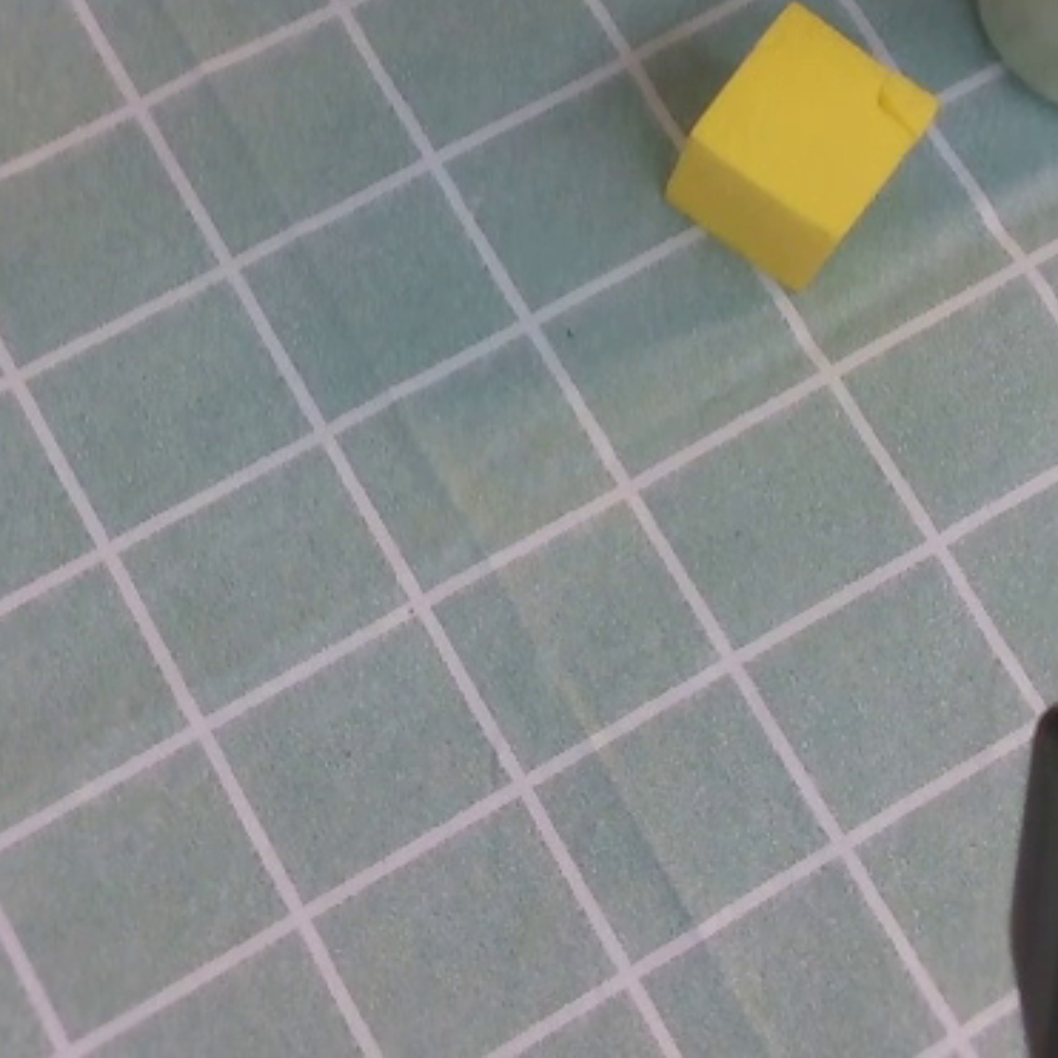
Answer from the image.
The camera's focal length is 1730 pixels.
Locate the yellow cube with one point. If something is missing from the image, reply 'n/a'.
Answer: (802,141)
